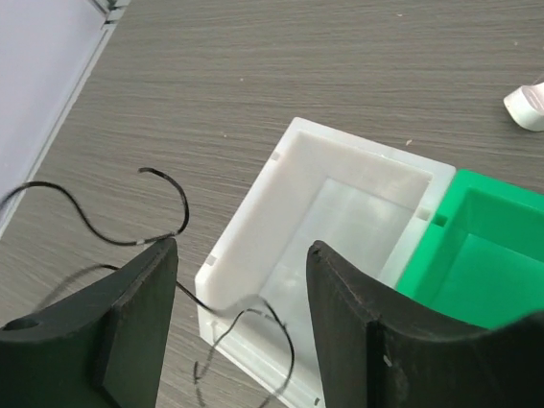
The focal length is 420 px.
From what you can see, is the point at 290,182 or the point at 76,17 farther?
the point at 76,17

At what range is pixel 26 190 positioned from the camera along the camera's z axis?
0.540m

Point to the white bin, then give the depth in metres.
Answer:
(368, 146), 0.280 metres

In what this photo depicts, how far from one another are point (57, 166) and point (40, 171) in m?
0.031

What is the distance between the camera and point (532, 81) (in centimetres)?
33.7

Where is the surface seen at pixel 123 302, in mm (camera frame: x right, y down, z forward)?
(-31, 21, 86)

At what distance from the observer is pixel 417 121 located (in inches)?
14.20

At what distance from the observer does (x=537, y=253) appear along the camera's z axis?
276 mm

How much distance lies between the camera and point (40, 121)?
63.9cm

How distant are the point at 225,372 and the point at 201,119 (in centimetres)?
26.8

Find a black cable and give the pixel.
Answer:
(85, 221)

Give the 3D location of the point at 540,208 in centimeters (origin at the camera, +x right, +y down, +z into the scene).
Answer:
(14.2, 0.2, 22.6)

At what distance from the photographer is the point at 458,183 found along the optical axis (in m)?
0.247

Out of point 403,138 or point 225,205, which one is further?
point 225,205

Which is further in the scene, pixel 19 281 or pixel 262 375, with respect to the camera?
pixel 19 281

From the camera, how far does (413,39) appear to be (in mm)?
395

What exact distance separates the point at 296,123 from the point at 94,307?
248mm

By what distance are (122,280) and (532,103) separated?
0.314 meters

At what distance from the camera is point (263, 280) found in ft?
1.142
